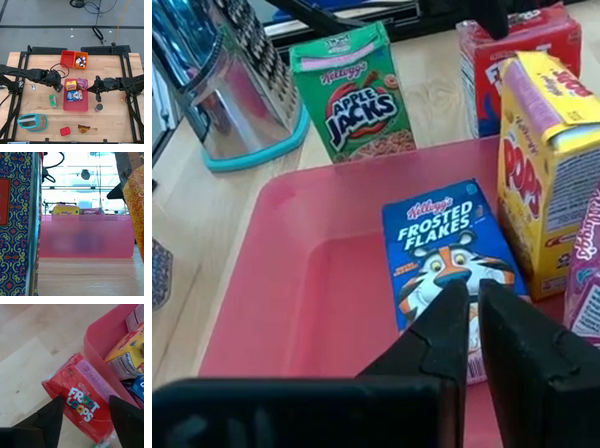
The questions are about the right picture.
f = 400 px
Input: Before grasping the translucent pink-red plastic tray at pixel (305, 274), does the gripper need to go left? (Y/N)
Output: Y
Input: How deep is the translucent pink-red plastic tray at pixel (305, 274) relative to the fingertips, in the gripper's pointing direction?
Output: roughly 17.7 cm
